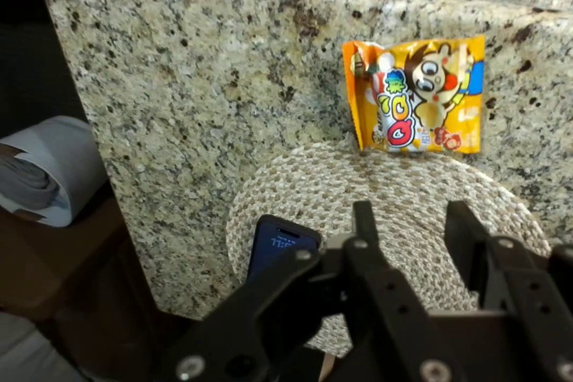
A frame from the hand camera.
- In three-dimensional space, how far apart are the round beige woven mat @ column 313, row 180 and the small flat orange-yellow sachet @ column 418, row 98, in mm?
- 146 millimetres
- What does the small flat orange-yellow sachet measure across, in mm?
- 105 millimetres
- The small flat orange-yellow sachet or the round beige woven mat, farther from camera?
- the round beige woven mat
